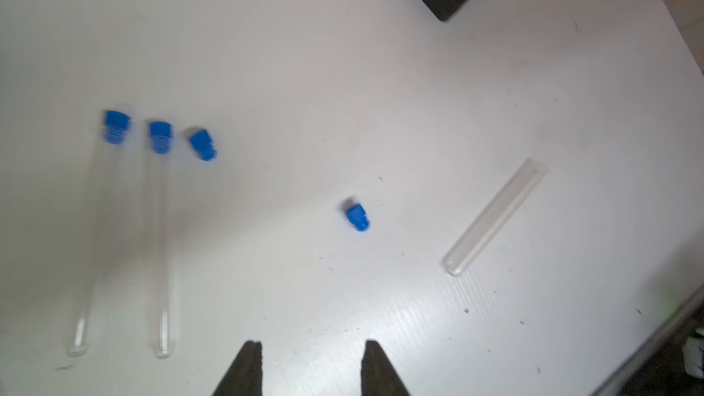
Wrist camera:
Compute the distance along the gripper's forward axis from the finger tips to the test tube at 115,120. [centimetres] 14.7cm forward.
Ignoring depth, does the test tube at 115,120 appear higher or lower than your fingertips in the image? Higher.
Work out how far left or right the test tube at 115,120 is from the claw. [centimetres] 14.5cm left.
